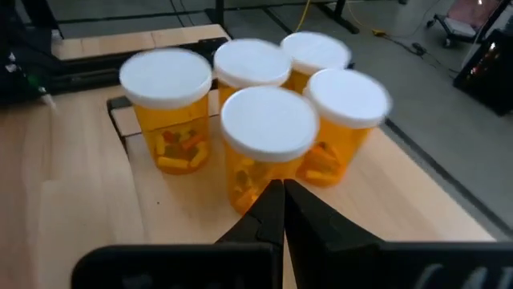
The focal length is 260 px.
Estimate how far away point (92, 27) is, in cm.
210.4
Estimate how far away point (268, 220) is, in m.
0.069
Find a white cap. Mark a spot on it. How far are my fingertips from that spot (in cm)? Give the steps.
Where the fingertips would meet: at (287, 189), depth ≈ 10.9 cm
White cap: at (269, 120), depth ≈ 11.9 cm
Forward = object depth − fingertip depth = 11.9 − 10.9 = 1.0 cm
Right of the fingertips ≈ -0.7 cm
Down from the fingertips ≈ -3.0 cm
Distance = √(forward² + right² + down²) = √(1.0² + (-0.7)² + (-3.0)²) = 3.2 cm
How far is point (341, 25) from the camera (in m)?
2.725
